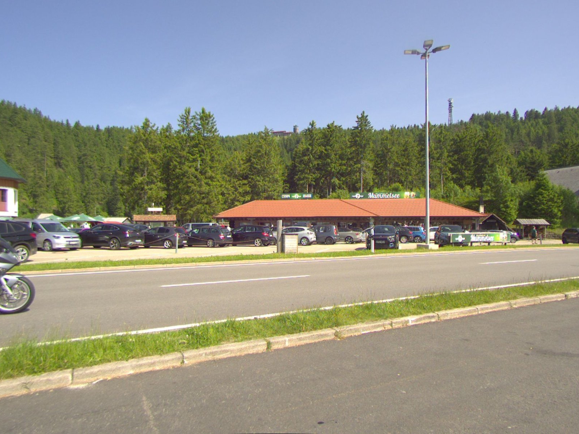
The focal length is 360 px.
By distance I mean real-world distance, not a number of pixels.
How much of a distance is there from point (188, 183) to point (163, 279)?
5062 centimetres

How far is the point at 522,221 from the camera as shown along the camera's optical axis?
176 feet

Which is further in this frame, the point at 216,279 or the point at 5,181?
the point at 5,181

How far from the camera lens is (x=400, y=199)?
57265 mm

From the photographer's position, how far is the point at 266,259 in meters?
13.5

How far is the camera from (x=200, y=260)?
12385mm

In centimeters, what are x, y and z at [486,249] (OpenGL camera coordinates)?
(1086, -170, -2009)

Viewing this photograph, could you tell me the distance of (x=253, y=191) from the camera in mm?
78748

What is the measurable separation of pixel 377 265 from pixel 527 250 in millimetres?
12398

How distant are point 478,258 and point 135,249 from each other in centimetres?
1698

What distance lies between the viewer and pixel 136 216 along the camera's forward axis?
165ft

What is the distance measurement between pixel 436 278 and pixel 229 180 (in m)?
70.4

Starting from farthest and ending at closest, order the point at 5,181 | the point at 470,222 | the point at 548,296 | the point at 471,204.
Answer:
the point at 471,204 > the point at 470,222 > the point at 5,181 > the point at 548,296

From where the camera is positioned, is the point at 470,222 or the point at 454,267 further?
the point at 470,222

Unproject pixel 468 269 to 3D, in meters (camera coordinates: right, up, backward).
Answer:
(5.51, -1.58, -11.22)

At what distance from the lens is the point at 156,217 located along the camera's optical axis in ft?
168

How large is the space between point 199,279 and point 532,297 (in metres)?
7.13

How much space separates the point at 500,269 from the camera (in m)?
11.5

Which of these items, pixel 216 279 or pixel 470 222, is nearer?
pixel 216 279

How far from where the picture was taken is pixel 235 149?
78747mm

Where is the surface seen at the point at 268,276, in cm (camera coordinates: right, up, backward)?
(-55, -148, -921)

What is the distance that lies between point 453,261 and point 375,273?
5203mm

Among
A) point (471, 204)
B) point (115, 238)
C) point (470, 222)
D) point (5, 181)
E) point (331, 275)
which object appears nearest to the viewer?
point (331, 275)
